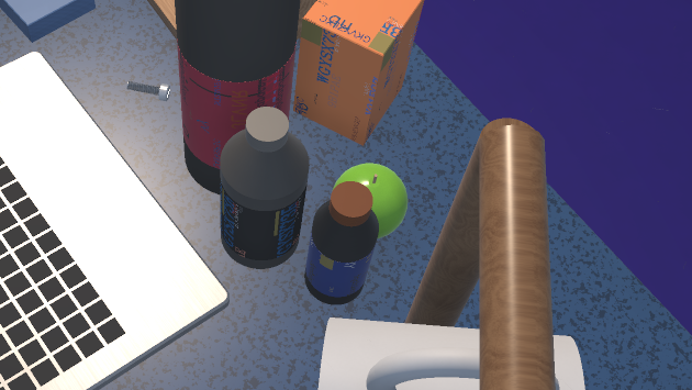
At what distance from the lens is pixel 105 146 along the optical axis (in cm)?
79.2

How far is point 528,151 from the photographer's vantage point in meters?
0.31

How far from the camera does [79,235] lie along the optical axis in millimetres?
744

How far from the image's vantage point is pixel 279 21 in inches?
24.68

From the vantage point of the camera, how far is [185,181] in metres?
0.80

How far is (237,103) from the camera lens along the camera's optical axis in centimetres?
68.4

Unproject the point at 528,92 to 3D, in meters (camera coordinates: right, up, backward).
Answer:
(0.324, 0.181, -1.685)

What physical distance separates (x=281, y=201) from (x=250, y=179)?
3.0cm

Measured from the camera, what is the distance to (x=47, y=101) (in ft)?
2.66

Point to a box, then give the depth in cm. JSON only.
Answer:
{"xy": [355, 51], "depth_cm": 74.4}

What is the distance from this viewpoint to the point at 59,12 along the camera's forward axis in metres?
0.85

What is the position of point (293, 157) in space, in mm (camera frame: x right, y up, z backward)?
(-38, 27, -670)

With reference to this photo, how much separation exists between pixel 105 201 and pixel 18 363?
0.15 meters
